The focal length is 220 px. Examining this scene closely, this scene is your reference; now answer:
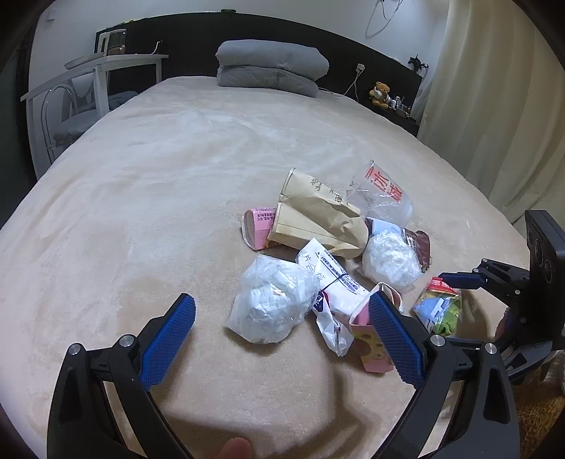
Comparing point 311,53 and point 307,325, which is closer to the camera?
point 307,325

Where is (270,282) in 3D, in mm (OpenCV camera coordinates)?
(-7, 25, 114)

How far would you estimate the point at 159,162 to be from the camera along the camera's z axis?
0.27 metres

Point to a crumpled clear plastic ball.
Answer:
(274, 306)

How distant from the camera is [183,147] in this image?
12.32 inches

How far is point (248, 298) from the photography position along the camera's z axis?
113 mm

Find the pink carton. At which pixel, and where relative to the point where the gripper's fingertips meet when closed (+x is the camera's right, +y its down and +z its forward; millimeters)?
[374,348], offset (57, 35, -15)

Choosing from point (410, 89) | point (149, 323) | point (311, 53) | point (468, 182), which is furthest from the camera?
point (410, 89)

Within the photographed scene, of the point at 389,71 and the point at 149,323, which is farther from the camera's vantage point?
the point at 389,71

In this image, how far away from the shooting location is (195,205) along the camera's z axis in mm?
217

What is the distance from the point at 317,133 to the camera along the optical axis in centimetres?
48.4

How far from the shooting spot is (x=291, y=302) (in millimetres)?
112

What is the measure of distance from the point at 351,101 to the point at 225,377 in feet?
5.86

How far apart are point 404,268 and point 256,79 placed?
4.254 feet

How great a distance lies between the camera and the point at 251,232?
0.19 metres

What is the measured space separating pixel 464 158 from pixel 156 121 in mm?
1921

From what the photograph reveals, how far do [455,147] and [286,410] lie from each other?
1.99 m

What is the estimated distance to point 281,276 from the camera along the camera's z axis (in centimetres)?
11.4

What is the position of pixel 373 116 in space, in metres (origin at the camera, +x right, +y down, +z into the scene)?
(0.510, -0.682, 1.037)
